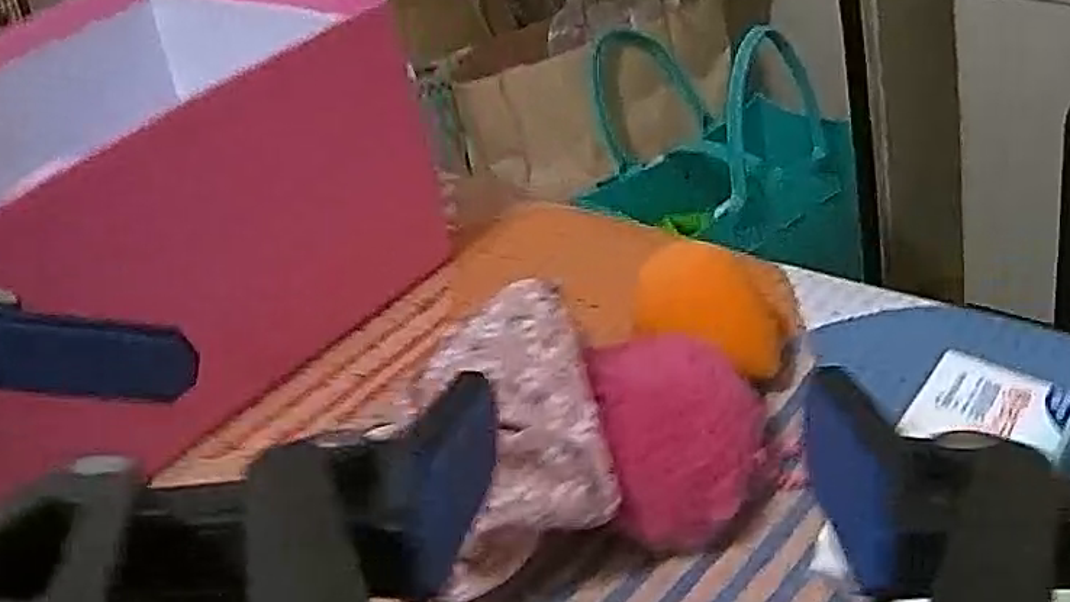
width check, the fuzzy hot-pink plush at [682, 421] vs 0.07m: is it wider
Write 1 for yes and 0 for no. 0
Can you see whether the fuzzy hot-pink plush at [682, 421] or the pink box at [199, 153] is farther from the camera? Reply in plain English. the pink box
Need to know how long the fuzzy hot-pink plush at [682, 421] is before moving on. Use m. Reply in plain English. I'd put the fuzzy hot-pink plush at [682, 421] at 0.055m.
